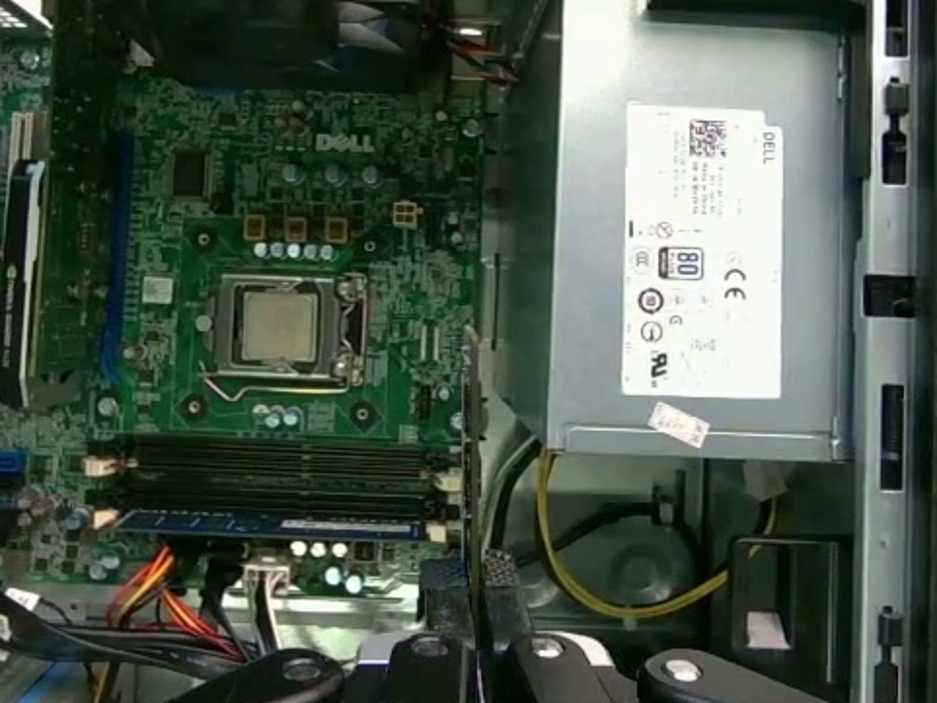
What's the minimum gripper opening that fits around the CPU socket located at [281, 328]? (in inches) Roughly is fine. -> around 2 inches
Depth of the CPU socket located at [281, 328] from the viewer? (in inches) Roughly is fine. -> around 13 inches
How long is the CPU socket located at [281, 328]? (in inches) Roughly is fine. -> around 3 inches
